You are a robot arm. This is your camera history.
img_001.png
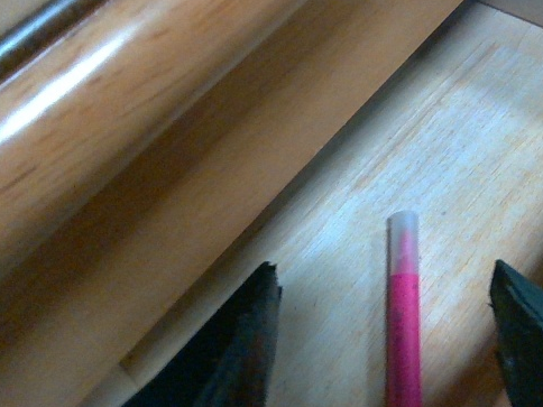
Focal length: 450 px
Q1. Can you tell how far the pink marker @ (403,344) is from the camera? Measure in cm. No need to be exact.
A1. 22

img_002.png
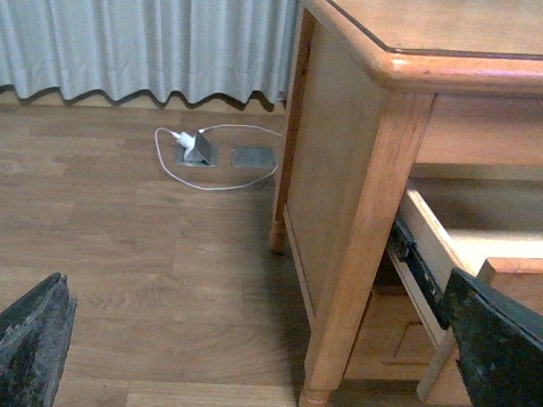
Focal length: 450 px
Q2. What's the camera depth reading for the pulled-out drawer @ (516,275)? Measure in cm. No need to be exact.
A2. 27

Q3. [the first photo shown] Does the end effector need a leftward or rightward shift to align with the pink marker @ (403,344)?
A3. right

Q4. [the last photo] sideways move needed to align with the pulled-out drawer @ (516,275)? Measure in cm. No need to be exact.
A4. right by 18

